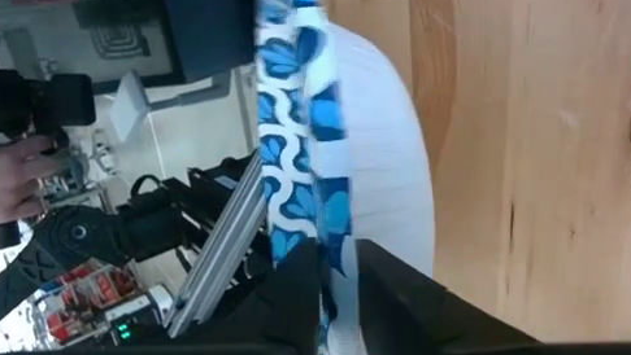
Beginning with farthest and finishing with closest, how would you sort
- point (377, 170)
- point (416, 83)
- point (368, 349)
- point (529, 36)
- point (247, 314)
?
point (416, 83) → point (529, 36) → point (377, 170) → point (368, 349) → point (247, 314)

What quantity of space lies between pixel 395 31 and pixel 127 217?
38.5 centimetres

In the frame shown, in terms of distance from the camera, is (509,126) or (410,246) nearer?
(410,246)

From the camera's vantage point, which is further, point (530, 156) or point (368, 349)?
point (530, 156)

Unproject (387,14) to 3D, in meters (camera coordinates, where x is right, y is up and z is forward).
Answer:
(0.030, 0.069, 0.181)

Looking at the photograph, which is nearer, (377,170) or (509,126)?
(377,170)

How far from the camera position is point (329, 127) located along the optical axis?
9.2 centimetres

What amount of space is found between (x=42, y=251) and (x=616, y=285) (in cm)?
47.2

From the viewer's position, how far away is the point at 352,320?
0.313 feet

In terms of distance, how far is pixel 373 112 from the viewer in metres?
0.118

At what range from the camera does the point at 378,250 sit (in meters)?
0.097

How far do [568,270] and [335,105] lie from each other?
0.380ft

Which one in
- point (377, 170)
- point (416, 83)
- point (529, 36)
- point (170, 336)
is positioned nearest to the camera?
point (377, 170)

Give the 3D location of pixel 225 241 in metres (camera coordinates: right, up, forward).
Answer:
(-0.057, -0.041, 0.267)

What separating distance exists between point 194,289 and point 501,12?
0.726 feet

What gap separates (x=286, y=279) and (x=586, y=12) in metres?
0.116

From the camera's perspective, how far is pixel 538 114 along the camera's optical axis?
0.143 meters

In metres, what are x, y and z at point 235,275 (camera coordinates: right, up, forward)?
(-0.052, -0.063, 0.271)

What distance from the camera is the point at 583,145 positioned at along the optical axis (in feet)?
0.444

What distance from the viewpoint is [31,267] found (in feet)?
1.396

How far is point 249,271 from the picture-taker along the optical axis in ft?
0.905

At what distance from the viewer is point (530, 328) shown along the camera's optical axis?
6.77 inches

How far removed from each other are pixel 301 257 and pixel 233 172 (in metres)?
0.370
